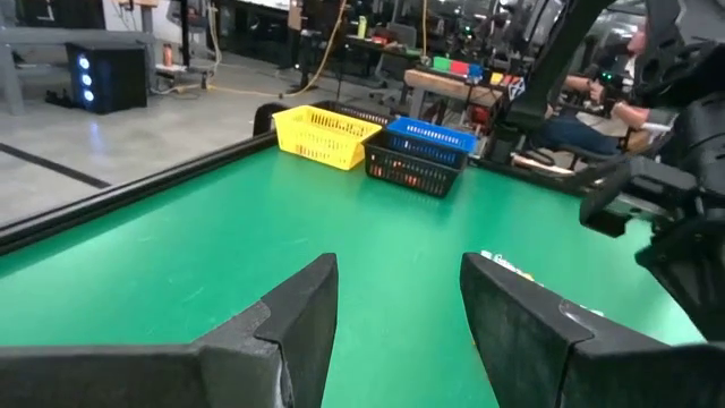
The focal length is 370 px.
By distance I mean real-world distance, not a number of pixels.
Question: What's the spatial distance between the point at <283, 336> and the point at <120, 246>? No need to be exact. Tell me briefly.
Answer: Roughly 0.36 m.

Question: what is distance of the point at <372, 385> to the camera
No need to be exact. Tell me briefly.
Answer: Somewhere near 0.26 m.

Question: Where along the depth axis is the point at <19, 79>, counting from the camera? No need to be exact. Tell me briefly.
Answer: Roughly 2.65 m.

